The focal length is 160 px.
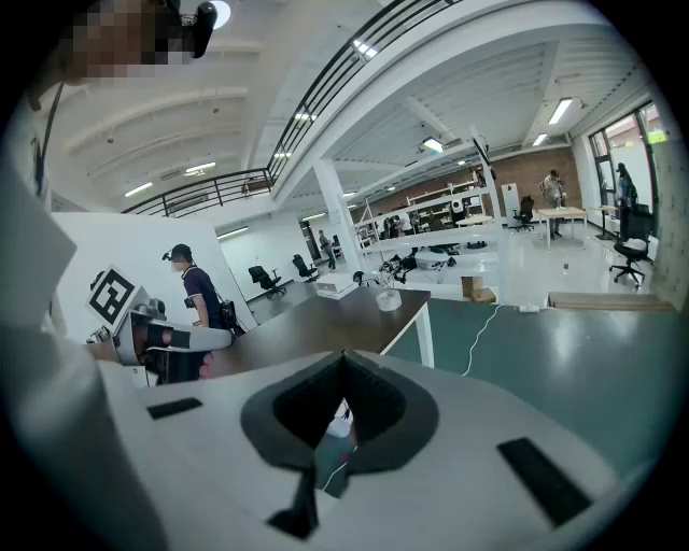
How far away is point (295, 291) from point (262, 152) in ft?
15.64

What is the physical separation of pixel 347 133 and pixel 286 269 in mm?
4730

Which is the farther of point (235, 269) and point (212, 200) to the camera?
point (235, 269)

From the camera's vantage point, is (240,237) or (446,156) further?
(240,237)

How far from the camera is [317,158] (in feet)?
7.63

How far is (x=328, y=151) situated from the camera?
2148mm

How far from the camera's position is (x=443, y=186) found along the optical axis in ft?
15.83

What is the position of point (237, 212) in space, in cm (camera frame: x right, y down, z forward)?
(-281.8, -158.5, 368.8)

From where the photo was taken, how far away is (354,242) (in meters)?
2.71

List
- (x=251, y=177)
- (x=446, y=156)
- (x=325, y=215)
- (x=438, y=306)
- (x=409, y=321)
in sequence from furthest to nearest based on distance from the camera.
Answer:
1. (x=325, y=215)
2. (x=251, y=177)
3. (x=438, y=306)
4. (x=446, y=156)
5. (x=409, y=321)

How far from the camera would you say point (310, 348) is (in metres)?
0.62

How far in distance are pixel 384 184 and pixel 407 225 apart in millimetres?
2439

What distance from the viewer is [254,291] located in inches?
194.11

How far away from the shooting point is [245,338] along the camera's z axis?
34.18 inches

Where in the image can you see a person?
(199,296)

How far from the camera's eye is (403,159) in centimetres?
396.7

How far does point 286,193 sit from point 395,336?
3.98m

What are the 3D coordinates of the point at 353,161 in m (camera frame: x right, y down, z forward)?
(0.220, -2.629, 3.417)
